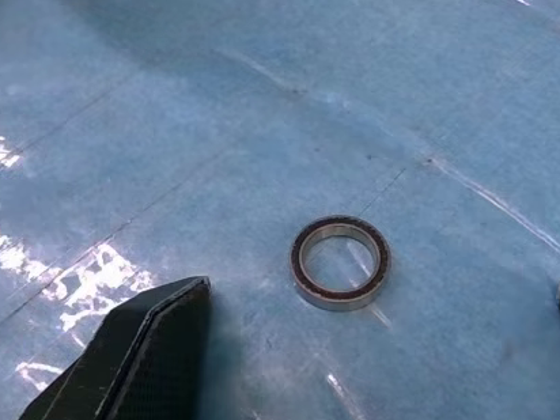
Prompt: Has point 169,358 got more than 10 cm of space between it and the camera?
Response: no

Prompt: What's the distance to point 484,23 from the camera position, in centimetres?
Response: 15.6 cm

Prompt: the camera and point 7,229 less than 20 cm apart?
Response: yes

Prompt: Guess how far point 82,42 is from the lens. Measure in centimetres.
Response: 16.0 cm

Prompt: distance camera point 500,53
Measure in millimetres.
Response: 148 mm

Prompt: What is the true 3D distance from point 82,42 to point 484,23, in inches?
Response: 4.6 in

